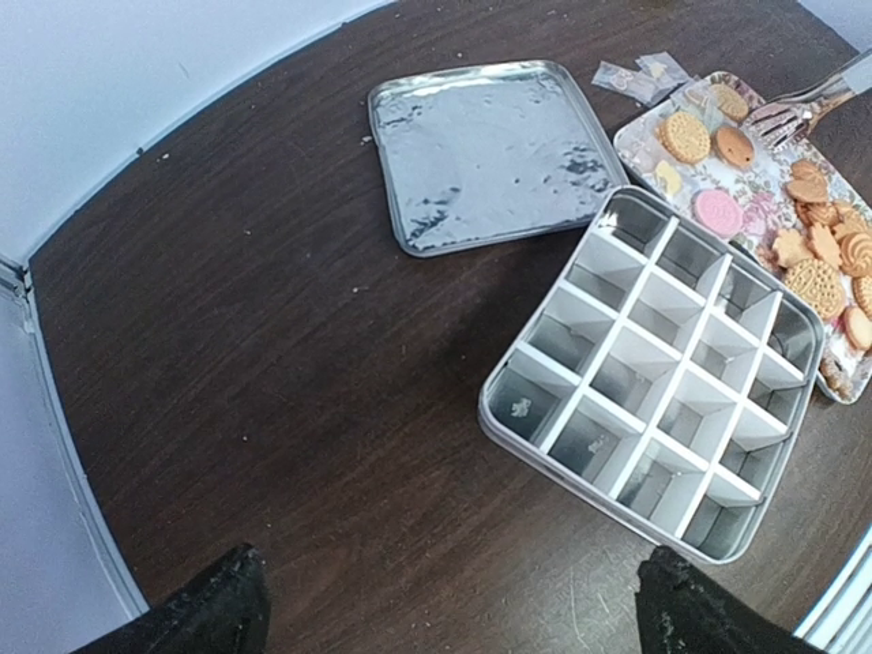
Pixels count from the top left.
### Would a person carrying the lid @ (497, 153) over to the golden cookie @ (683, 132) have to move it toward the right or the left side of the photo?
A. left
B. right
B.

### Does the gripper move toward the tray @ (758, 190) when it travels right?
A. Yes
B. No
A.

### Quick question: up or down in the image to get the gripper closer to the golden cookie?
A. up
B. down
A.

